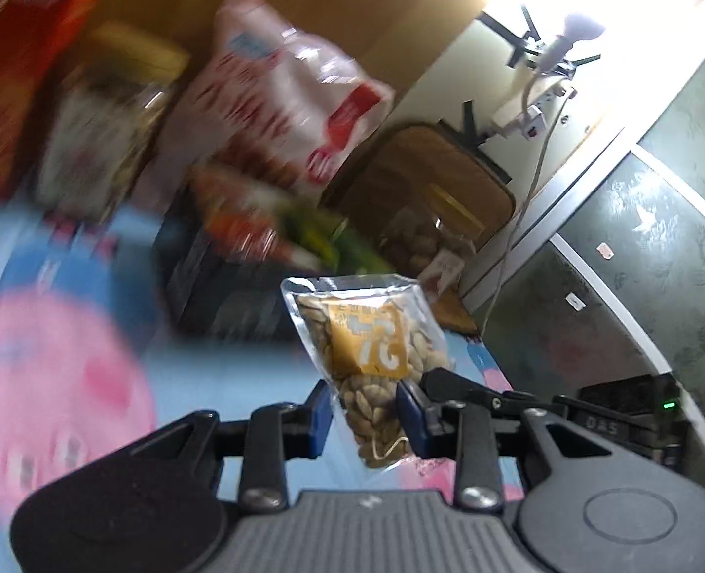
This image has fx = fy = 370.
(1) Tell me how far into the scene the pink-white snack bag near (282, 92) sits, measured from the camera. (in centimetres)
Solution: 31.4 cm.
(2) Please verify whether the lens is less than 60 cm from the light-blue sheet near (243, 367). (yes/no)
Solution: Yes.
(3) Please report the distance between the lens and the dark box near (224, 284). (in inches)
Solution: 9.0 in.
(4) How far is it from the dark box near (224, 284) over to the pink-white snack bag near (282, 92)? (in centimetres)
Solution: 20.4 cm.
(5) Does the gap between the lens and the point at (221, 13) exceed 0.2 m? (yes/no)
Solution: Yes.
